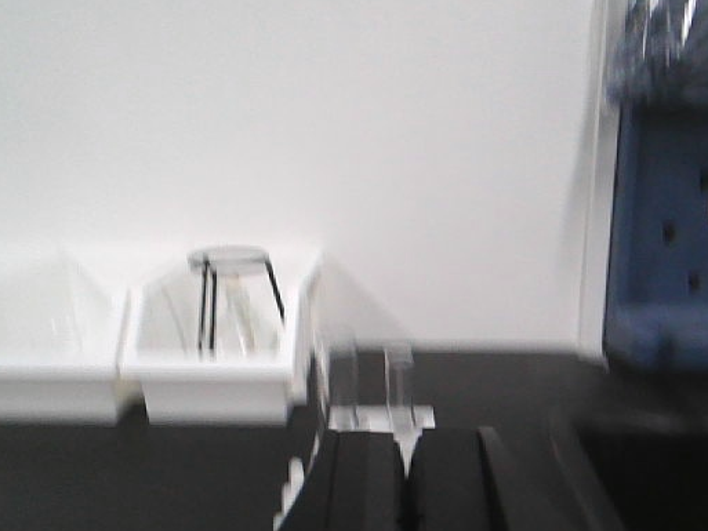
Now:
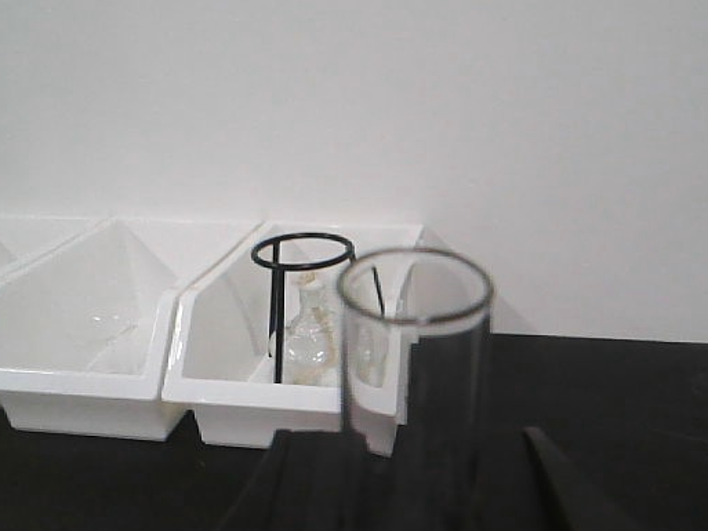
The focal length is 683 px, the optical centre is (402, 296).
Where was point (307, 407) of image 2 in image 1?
[236, 366]
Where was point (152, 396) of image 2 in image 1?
[112, 364]
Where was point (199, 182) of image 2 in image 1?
[138, 218]
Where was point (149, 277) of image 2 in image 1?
[90, 298]
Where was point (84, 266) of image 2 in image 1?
[39, 282]
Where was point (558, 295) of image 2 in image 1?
[430, 308]
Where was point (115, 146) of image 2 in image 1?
[67, 188]
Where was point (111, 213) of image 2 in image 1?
[58, 244]
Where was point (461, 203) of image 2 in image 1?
[354, 234]
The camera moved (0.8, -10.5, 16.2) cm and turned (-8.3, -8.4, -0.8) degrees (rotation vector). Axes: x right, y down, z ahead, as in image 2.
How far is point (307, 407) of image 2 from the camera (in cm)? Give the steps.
In image 1: (236, 366)
Lens distortion: small
Without the rotation = (236, 366) rotated by (8.3, 8.4, 0.8) degrees = (339, 265)
Shift in y = 265 − 407 = -142 px
Pixels from centre = 265 − 296 = -31 px
Depth = (focal length × move down − pixels from centre × move ahead) ÷ shift = (683 × (-10.5) − (-31) × 16.2) ÷ (-142) = (-7171.5 − (-502.2)) ÷ (-142) = -6669.3 ÷ (-142) = 47.0 cm
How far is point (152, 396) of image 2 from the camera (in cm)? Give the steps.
In image 1: (112, 364)
Lens distortion: small
Without the rotation = (112, 364) rotated by (8.3, 8.4, 0.8) degrees = (225, 261)
Shift in y = 261 − 396 = -135 px
Pixels from centre = 261 − 296 = -35 px
Depth = (focal length × move down − pixels from centre × move ahead) ÷ shift = (683 × (-10.5) − (-35) × 16.2) ÷ (-135) = (-7171.5 − (-567)) ÷ (-135) = -6604.5 ÷ (-135) = 48.9 cm
